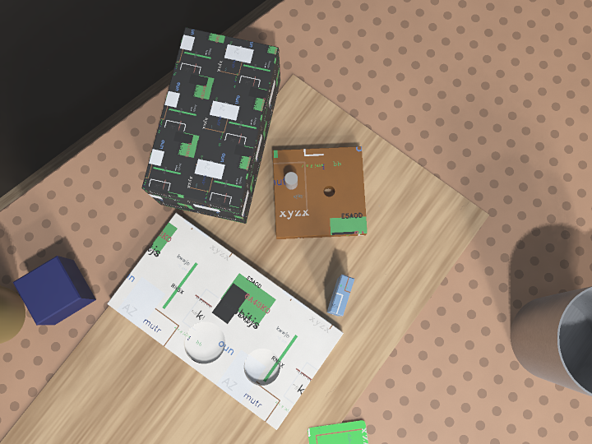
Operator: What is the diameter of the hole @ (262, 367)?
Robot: 33 mm
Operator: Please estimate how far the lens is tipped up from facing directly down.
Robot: 9 deg
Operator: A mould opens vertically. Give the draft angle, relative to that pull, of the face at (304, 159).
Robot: 90 deg
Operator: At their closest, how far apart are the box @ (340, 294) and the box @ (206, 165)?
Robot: 103 mm
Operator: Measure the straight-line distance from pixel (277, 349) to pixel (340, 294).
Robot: 85 mm
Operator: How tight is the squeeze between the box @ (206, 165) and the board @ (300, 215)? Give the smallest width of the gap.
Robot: 10 mm
